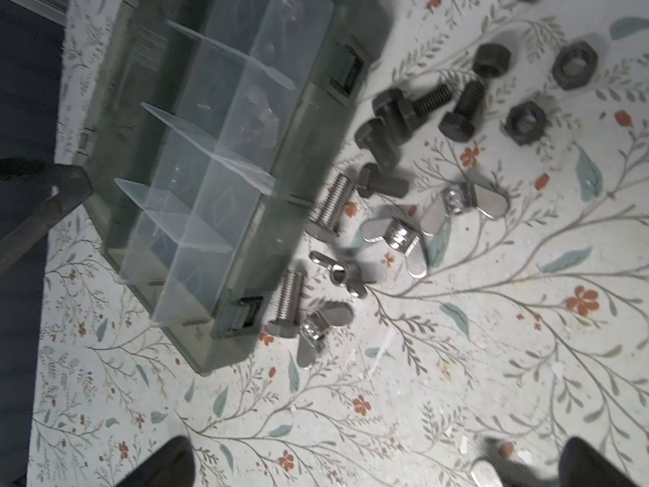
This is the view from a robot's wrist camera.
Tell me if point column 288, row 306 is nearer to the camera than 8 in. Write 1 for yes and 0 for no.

0

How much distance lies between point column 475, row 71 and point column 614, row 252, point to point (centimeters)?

I'd say 13.1 cm.

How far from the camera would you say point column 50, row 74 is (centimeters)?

69.0 cm from the camera.

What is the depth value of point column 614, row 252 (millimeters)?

About 179 mm.

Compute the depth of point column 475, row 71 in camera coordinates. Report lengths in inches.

Roughly 8.8 in from the viewpoint.

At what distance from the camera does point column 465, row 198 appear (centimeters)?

Point column 465, row 198 sits about 21.8 cm away.

